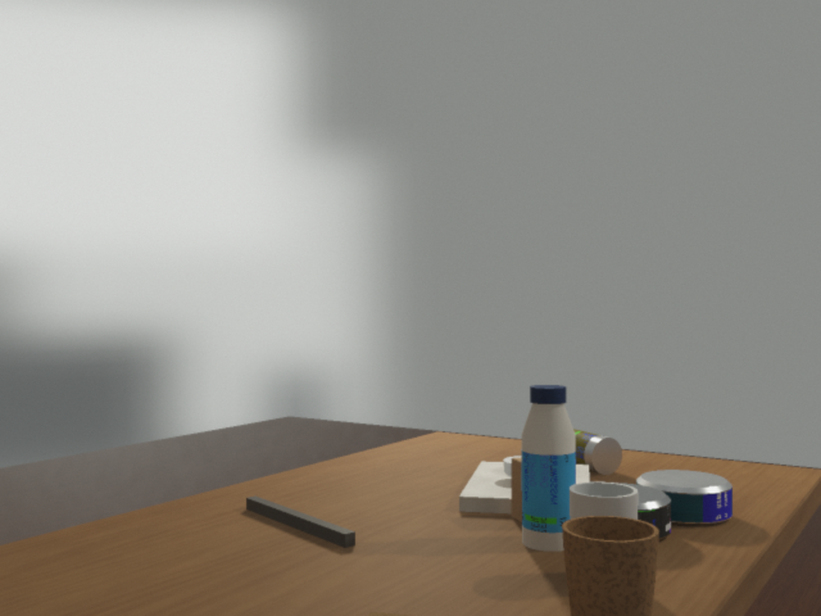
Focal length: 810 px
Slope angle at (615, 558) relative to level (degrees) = 86
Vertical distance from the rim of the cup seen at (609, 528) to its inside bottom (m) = 0.064
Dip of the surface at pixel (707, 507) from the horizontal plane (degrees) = 90
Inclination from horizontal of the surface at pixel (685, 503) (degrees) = 90
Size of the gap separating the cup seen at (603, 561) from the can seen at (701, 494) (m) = 0.241
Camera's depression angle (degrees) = 1
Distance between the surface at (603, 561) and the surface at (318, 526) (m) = 0.310
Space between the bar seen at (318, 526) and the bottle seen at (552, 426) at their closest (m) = 0.140
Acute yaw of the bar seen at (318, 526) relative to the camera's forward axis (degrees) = 40
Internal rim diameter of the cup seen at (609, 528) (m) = 0.051
